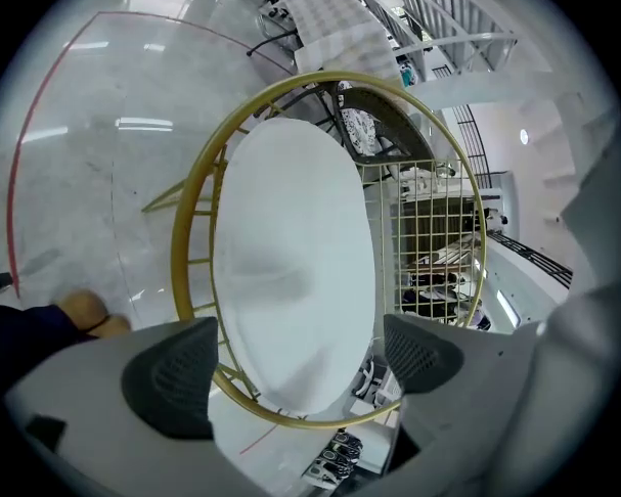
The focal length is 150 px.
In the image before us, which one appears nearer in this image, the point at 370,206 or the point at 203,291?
the point at 203,291

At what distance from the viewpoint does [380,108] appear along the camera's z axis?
0.34 meters

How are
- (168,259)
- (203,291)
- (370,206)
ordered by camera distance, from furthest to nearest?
(370,206) → (203,291) → (168,259)

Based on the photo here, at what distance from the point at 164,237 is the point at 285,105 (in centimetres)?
71.0

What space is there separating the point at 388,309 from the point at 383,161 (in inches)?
67.97

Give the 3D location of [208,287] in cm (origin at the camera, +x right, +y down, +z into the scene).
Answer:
(-34.7, 13.7, 46.1)

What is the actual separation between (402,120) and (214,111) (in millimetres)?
669

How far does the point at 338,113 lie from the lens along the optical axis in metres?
0.44

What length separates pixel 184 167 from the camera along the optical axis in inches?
14.86

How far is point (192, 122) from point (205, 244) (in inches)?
17.75

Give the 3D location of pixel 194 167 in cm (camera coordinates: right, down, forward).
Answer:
(-7.8, -5.5, 8.2)

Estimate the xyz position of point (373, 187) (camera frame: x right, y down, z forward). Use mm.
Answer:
(678, -645, 1515)

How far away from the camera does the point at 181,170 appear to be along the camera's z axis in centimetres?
37.2

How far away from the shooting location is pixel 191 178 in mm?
82

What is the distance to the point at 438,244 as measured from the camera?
3210 mm

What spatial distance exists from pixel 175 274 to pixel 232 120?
0.12 meters

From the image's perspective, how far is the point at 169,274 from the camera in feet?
1.20

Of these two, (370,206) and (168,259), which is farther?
(370,206)

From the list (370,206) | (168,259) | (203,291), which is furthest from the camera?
(370,206)

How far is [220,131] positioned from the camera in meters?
0.08

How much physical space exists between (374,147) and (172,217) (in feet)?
3.16

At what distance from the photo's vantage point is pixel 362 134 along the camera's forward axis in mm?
619
